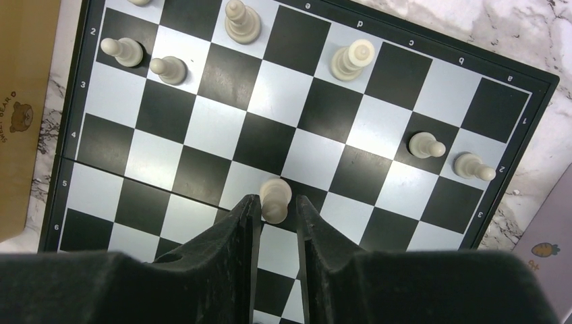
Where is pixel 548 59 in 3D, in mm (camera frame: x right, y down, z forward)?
(168, -67, 186)

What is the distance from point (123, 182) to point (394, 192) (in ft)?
0.571

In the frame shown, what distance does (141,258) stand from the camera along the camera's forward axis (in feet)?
0.645

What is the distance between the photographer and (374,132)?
7.04 inches

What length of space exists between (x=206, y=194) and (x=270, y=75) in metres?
0.084

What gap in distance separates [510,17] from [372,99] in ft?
0.342

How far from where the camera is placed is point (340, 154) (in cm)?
18.2

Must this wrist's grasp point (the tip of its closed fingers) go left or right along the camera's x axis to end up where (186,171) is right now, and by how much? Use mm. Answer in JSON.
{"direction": "left", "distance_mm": 59}

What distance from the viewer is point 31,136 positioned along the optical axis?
0.189 metres

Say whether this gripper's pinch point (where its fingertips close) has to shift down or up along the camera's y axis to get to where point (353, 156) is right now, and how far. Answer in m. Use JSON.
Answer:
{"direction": "up", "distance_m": 0.023}

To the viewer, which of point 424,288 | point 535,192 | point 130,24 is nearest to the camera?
point 424,288

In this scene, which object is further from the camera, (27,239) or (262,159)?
(27,239)

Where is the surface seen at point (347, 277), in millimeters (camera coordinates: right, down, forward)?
(7, 13, 34)

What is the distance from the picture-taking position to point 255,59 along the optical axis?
17.2 centimetres

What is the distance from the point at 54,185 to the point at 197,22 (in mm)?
140

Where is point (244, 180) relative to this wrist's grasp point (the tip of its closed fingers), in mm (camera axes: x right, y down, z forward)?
(-22, -8, 36)

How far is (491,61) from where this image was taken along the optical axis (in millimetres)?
171

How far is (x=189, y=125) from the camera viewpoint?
0.589 ft

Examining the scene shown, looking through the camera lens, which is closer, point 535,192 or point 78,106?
point 78,106

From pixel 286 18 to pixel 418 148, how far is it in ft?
0.355

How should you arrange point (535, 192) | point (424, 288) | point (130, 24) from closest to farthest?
point (424, 288)
point (130, 24)
point (535, 192)

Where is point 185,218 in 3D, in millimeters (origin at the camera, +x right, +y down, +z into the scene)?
(-67, 36, 191)

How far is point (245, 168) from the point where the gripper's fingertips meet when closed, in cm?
4.4

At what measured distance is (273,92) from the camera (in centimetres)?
17.5

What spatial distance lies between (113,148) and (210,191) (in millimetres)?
66

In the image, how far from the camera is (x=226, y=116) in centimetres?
17.8
